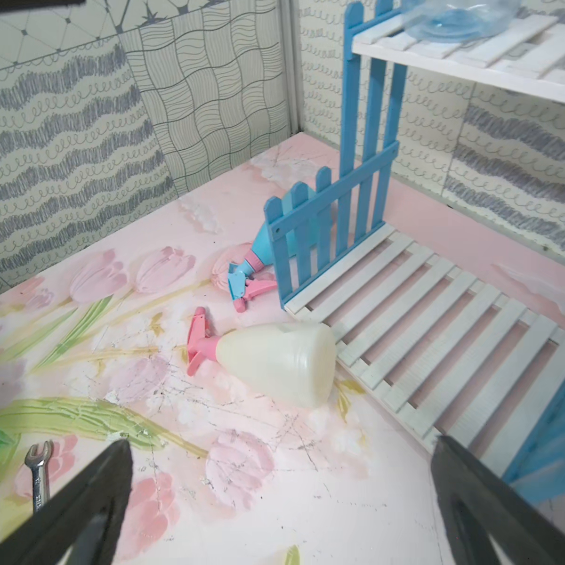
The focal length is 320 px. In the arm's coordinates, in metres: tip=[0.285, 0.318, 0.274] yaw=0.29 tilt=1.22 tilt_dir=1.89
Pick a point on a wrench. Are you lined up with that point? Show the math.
Wrench: pixel (39, 456)
Where the gripper would land if lowered vertically: (303, 549)
Error right in the image ~ -0.290 m
Error up in the image ~ 0.075 m
Image right, in the arm's axes = (cos(yaw), sin(yaw)) = (cos(0.29), sin(0.29)) = (0.958, 0.286)
Image up, in the arm's axes = (-sin(yaw), cos(yaw)) = (-0.286, 0.958)
Move = error right * image right + error up * image up = -0.290 * (0.958, 0.286) + 0.075 * (-0.286, 0.958) = (-0.299, -0.011) m
Target = tip + move = (0.285, 0.318) + (-0.299, -0.011) = (-0.014, 0.307) m
Length of the move = sqrt((-0.299)**2 + (-0.011)**2) = 0.299 m
Lined up (within 0.02 m)? 0.299 >= 0.02, so no
